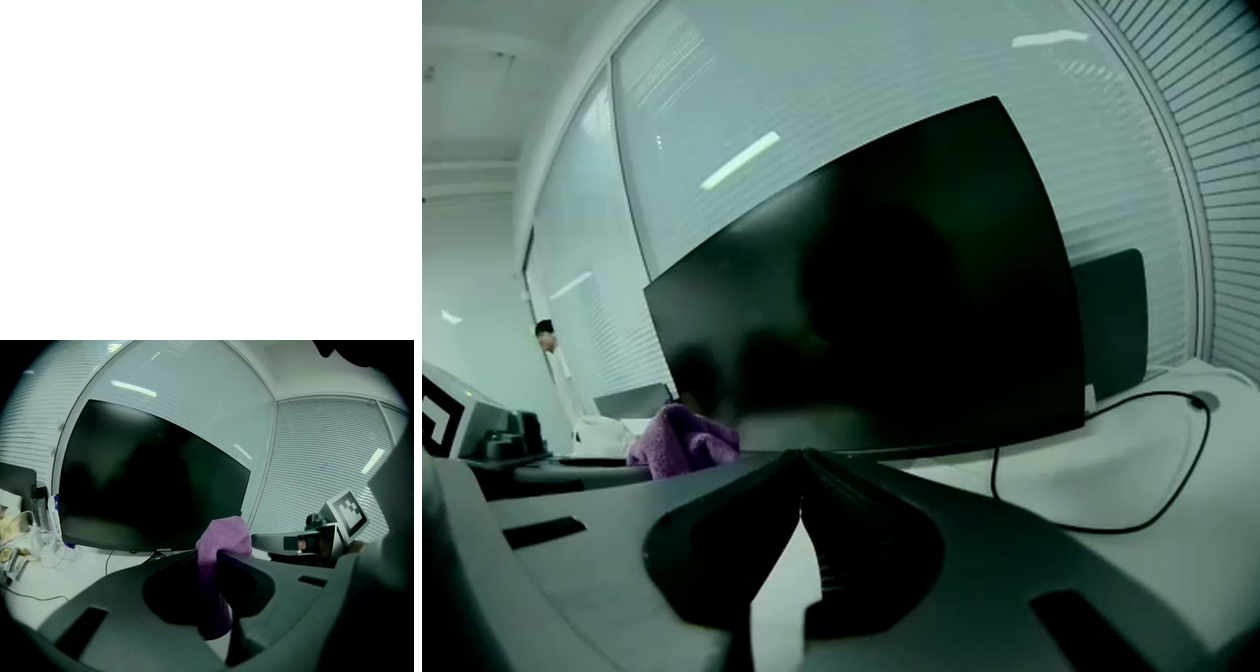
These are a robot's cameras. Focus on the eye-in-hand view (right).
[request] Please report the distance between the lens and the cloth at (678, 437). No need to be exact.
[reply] Roughly 11 centimetres
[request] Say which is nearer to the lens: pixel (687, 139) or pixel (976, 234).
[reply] Pixel (976, 234)
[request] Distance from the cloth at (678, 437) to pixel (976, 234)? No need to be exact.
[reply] Roughly 29 centimetres
